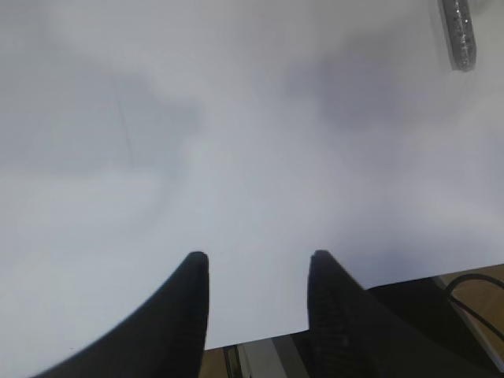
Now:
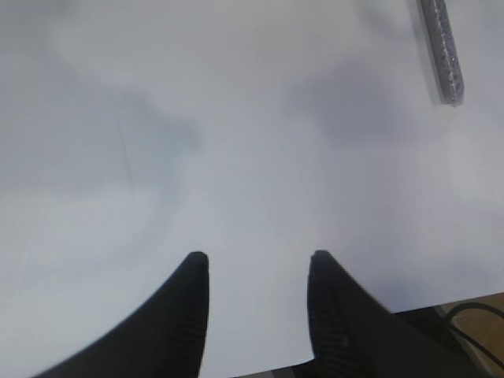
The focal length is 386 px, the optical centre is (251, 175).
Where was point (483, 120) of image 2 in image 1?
[495, 86]
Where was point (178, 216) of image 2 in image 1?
[175, 184]
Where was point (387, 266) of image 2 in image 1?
[388, 237]
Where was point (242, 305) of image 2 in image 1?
[241, 274]
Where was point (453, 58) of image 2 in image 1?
[467, 20]
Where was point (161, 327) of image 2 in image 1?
on the gripper
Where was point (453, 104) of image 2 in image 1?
[465, 69]
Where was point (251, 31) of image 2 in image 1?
out of view
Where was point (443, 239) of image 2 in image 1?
[447, 210]
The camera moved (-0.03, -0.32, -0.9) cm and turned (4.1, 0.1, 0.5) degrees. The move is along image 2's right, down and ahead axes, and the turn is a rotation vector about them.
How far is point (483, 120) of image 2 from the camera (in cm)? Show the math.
Match in image 1: (495, 86)
Lens distortion: small
Without the rotation = (495, 86) rotated by (-4.1, -0.1, -0.5) degrees = (490, 113)
Shift in x = 490 − 483 = 7 px, too small to triangulate
Depth ≈ 29.9 cm
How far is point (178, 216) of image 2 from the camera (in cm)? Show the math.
Match in image 1: (175, 184)
Lens distortion: small
Without the rotation = (175, 184) rotated by (-4.1, -0.1, -0.5) degrees = (174, 212)
Shift in x = 174 − 178 = -4 px, too small to triangulate
Depth ≈ 27.1 cm
